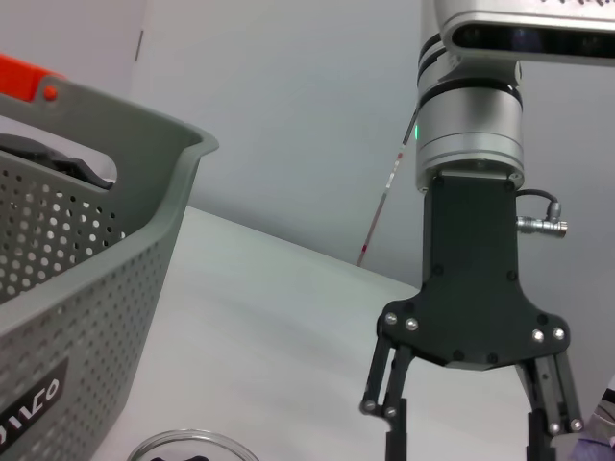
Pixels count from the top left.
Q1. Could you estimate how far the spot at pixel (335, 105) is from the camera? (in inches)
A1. 31.9

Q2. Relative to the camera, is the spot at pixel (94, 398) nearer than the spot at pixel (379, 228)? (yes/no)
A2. Yes.

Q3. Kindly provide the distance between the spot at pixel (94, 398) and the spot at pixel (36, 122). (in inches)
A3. 7.6

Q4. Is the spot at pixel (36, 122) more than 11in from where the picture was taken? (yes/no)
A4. Yes.

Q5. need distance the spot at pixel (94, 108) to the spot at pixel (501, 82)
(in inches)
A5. 9.7

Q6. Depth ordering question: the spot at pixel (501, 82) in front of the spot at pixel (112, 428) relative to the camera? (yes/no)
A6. Yes.

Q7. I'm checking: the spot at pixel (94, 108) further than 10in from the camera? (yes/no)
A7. Yes.

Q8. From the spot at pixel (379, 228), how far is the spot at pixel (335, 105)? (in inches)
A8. 7.4

